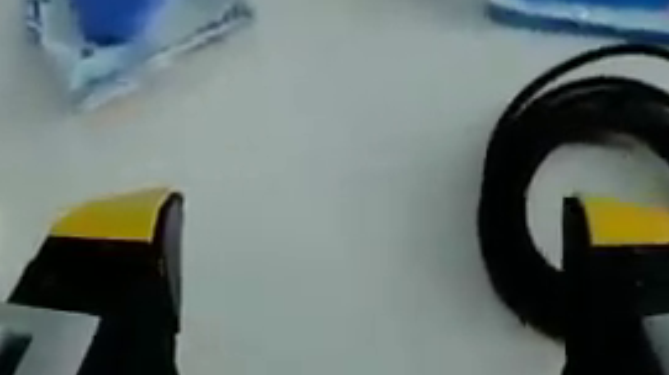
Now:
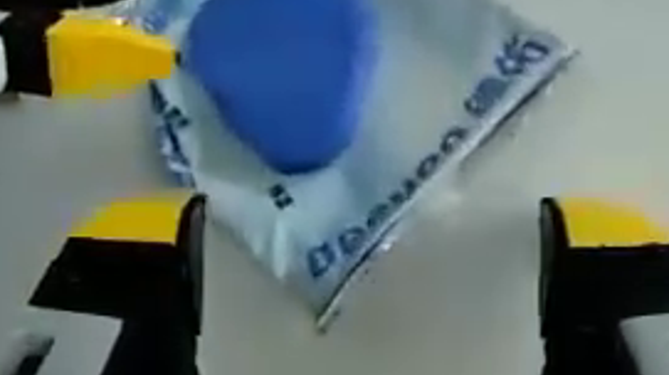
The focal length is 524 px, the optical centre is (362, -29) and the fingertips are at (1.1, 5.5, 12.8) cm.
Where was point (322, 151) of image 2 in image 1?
[113, 35]
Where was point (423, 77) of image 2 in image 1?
[182, 13]
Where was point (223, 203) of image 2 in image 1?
[52, 51]
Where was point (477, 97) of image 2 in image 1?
[203, 29]
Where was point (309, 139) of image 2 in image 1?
[112, 26]
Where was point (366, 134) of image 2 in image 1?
[142, 32]
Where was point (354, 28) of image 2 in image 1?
out of view
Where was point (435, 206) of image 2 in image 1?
[156, 68]
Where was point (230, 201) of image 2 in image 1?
[56, 49]
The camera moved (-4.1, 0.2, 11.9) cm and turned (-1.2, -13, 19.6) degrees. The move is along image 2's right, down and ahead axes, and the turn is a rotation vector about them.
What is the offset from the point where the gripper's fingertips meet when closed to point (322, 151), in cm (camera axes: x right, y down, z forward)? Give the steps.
Same point in image 1: (113, 35)
Lens distortion: too large to triangulate
Depth by eye ≈ 16.0 cm
Right of the camera ≈ -1.3 cm
Down from the camera ≈ 5.8 cm
Offset = (right, down, depth) − fingertips = (-1.3, 5.8, 16.0) − (1.1, 5.5, 12.8) = (-2.4, 0.3, 3.2) cm
Would the fingertips close on that exact spot? no
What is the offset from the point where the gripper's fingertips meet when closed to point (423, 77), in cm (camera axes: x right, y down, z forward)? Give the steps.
Same point in image 1: (182, 13)
Lens distortion: too large to triangulate
Depth by eye ≈ 16.1 cm
Right of the camera = (x − centre x) × depth / focal length = (423 − 362) × 16.1 / 524 = 1.9 cm
Down from the camera = (y − centre y) × depth / focal length = (77 − (-29)) × 16.1 / 524 = 3.3 cm
Offset = (right, down, depth) − fingertips = (1.9, 3.3, 16.1) − (1.1, 5.5, 12.8) = (0.8, -2.2, 3.3) cm
Would the fingertips close on that exact spot? no
